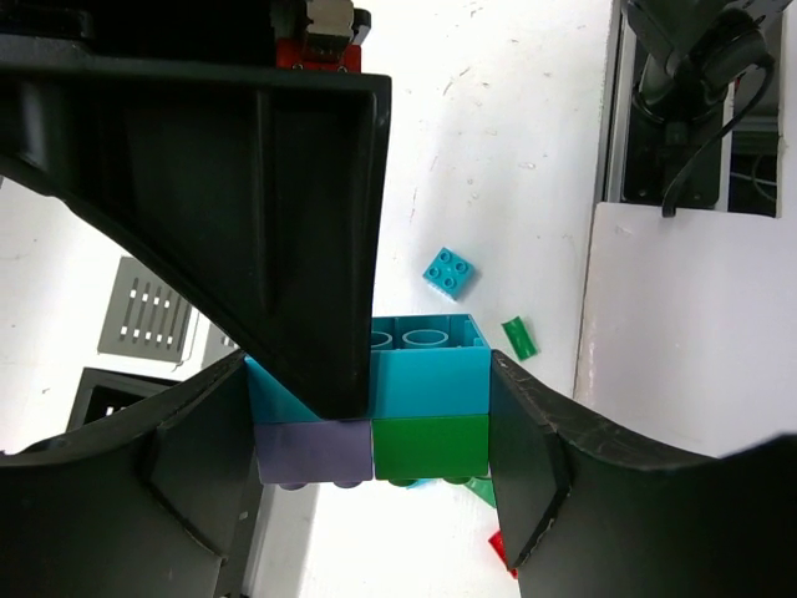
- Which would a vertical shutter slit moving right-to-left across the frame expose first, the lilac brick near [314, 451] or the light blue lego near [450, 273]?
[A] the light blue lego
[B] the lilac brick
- A
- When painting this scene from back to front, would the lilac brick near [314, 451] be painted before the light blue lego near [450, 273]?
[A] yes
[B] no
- B
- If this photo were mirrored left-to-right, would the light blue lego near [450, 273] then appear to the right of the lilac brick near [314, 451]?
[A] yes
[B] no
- B
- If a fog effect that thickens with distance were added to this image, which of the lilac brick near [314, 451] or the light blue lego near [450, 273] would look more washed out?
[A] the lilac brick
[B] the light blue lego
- B
